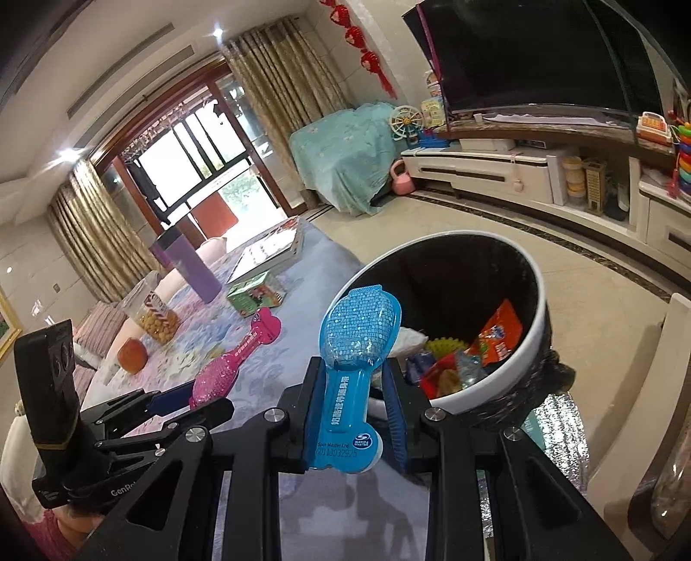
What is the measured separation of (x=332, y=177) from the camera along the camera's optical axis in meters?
1.719

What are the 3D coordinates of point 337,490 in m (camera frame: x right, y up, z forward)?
(-0.010, -0.132, 0.149)

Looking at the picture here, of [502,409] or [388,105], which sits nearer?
[502,409]

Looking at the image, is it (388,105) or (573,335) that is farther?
(388,105)

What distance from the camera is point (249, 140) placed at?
2.156 meters

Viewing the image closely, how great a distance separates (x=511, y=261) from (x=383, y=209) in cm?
166.8

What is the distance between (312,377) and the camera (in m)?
0.102

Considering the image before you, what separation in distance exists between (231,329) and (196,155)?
3.822 m

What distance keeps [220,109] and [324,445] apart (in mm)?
2938

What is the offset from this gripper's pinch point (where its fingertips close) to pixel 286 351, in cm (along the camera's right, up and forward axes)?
(-7.2, -2.2, 15.2)

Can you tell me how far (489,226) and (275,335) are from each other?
3.866 feet

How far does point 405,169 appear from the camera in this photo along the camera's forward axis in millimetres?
1701

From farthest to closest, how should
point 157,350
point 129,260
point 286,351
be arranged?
1. point 129,260
2. point 157,350
3. point 286,351

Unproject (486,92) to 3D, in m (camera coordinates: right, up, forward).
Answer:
(0.657, 1.003, 0.893)

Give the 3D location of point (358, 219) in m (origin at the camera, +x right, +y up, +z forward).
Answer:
(0.044, 0.546, 1.827)

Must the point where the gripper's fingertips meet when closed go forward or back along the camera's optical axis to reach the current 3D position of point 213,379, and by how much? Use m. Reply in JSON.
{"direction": "forward", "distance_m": 0.028}

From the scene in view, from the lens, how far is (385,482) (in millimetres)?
152

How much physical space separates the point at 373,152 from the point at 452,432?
1877mm

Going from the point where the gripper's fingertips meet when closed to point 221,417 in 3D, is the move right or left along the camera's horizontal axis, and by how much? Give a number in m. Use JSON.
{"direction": "left", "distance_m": 0.081}

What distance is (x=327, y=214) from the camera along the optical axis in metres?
2.206

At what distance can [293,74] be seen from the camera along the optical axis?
182.6 centimetres

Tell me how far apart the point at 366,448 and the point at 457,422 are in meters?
0.037

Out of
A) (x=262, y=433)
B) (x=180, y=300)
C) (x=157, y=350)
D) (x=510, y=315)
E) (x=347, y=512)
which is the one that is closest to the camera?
(x=262, y=433)

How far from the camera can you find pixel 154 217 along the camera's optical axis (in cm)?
210.6

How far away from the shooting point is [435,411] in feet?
0.260

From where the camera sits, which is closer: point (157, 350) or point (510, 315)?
point (510, 315)

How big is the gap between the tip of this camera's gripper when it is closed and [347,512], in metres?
0.105
